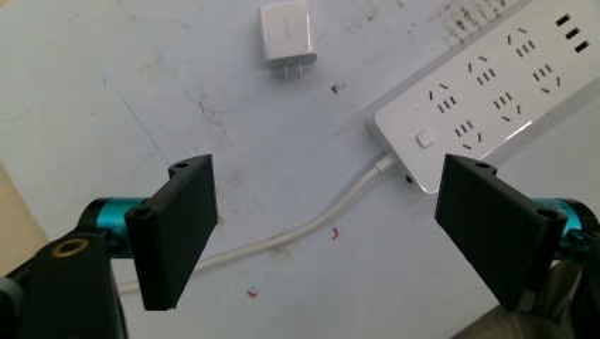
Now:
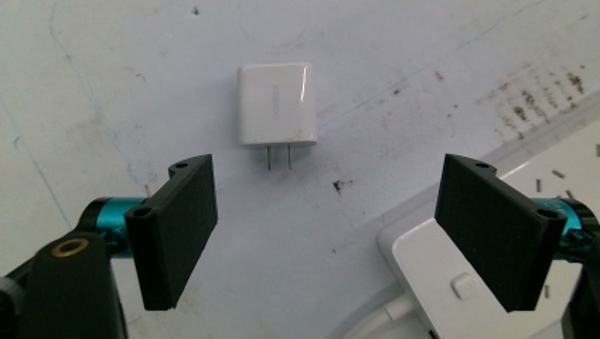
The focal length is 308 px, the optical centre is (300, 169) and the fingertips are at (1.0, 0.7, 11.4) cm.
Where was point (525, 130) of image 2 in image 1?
[465, 37]
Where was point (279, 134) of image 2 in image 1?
[291, 50]
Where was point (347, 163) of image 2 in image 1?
[339, 72]
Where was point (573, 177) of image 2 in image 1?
[493, 59]
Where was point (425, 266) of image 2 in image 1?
[397, 128]
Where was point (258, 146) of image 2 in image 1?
[276, 63]
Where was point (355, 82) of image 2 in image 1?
[340, 14]
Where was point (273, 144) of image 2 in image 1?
[287, 60]
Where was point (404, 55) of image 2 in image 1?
out of view
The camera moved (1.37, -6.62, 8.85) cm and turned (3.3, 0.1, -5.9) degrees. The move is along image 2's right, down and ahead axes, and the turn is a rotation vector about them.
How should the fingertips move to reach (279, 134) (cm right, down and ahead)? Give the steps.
Same point in image 1: (291, 50)
Lens distortion: small
Corrected for the turn = (291, 50) rotated by (-3.3, -0.1, 5.9) degrees = (302, 70)
Shift in y = 70 - 134 = -64 px
Pixels from centre = 70 - 169 = -99 px
Depth = (focal length · move down - pixels from centre · move ahead) / shift = (308 · (-6.62) - (-99) · 8.85) / (-64) = (-2038.96 - (-876.15)) / (-64) = -1162.81 / (-64) = 18.2 cm
Right of the camera = (x - centre x) · depth / focal length = (279 - 300) · 18.2 / 308 = -1.2 cm
Down from the camera = (y - centre y) · depth / focal length = (134 - 169) · 18.2 / 308 = -2.1 cm
From the fingertips = (right, down, depth) - fingertips = (-1.2, -2.1, 18.2) - (1.0, 0.7, 11.4) = (-2.2, -2.8, 6.8) cm
Would closing now pinch that exact spot? no
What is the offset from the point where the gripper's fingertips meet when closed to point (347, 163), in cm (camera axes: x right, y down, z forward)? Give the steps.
Same point in image 1: (339, 72)
Lens distortion: small
Corrected for the turn = (339, 72) rotated by (-3.3, -0.1, 5.9) degrees = (347, 96)
Shift in y = 96 - 163 = -67 px
Pixels from centre = 96 - 169 = -73 px
Depth = (focal length · move down - pixels from centre · move ahead) / shift = (308 · (-6.62) - (-73) · 8.85) / (-67) = (-2038.96 - (-646.05)) / (-67) = -1392.91 / (-67) = 20.8 cm
Right of the camera = (x - centre x) · depth / focal length = (347 - 300) · 20.8 / 308 = 3.2 cm
Down from the camera = (y - centre y) · depth / focal length = (163 - 169) · 20.8 / 308 = -0.4 cm
From the fingertips = (right, down, depth) - fingertips = (3.2, -0.4, 20.8) - (1.0, 0.7, 11.4) = (2.2, -1.1, 9.4) cm
Would closing now pinch that exact spot? no
